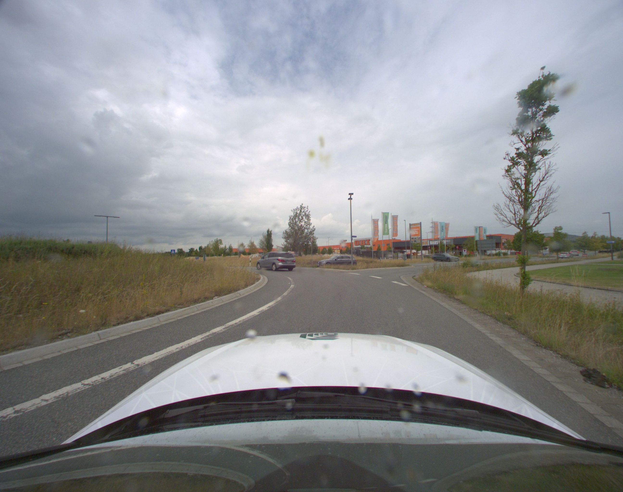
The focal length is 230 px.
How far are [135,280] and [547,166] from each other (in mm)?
12689

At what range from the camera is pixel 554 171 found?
575 centimetres

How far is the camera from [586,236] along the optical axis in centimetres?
4663

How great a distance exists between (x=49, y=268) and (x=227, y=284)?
17.6ft

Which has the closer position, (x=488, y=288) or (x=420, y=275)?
(x=488, y=288)

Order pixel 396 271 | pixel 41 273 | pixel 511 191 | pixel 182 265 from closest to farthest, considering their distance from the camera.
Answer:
pixel 511 191, pixel 41 273, pixel 182 265, pixel 396 271

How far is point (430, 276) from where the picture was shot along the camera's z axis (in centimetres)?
1107

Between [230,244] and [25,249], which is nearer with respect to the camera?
[25,249]

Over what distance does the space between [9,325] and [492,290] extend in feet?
37.8

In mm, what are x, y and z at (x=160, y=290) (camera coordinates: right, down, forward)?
(-5073, 1470, 7632)

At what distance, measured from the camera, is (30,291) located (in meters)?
5.87

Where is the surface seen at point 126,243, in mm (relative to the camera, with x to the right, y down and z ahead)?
(-9631, -31, 11839)

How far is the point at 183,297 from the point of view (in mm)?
6603

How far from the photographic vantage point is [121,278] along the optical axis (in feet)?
24.7

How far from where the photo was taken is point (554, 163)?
18.9 feet

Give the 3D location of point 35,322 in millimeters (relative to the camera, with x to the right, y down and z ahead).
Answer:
(-5745, 1566, 4776)

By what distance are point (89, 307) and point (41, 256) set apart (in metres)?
5.31

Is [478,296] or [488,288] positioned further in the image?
[488,288]

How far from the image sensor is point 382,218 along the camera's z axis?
1794 inches

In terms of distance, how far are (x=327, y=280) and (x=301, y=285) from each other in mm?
2434

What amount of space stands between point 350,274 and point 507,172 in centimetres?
1066

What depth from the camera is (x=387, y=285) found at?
1030 cm

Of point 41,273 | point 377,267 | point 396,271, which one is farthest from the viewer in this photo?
point 377,267
